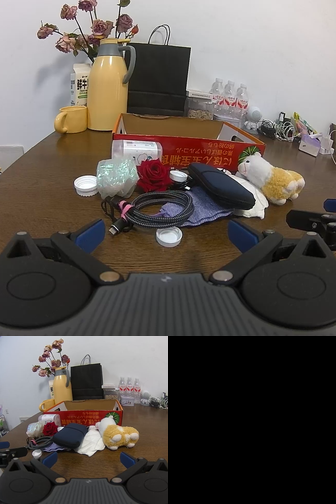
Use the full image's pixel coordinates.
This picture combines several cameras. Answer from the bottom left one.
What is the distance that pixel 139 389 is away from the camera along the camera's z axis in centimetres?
65.5

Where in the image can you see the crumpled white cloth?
(91, 444)

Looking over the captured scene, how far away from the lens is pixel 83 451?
0.238 meters

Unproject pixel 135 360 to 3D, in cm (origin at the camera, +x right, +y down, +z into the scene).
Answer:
(42.3, -52.7, 61.4)

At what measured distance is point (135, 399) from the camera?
0.701 metres

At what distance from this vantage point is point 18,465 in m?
0.065

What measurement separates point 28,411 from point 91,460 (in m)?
1.231

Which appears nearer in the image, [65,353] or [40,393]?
[65,353]

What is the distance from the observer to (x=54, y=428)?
0.330 meters

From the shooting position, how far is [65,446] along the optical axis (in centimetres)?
22.2

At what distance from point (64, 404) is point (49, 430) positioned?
0.309 m

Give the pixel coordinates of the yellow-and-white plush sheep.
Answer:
(118,435)

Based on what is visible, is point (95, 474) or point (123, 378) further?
point (123, 378)

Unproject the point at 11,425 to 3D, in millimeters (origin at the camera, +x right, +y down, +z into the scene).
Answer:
(-1348, 55, 1402)

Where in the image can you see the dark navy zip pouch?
(70, 436)

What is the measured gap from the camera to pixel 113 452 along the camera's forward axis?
0.758ft

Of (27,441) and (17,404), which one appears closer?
(27,441)

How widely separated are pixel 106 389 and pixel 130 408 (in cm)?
22.4

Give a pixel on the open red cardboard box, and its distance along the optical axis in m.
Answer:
(89, 416), 0.357 m

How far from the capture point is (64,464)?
20.9cm

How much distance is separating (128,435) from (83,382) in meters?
0.611
